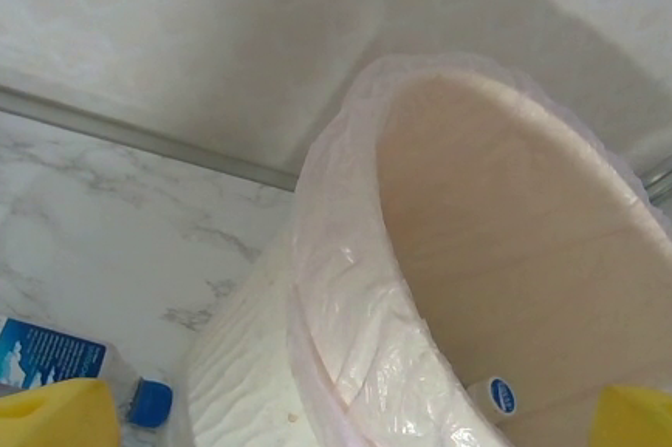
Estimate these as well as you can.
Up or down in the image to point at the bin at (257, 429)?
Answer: Down.
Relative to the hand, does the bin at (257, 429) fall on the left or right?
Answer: Left.
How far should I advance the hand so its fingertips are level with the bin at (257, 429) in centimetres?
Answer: Approx. 14.7 centimeters.
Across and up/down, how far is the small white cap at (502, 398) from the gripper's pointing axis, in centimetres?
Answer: 10.3 centimeters right, then 24.1 centimeters down.
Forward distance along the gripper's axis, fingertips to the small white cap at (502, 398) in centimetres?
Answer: Approx. 24.2 centimeters.
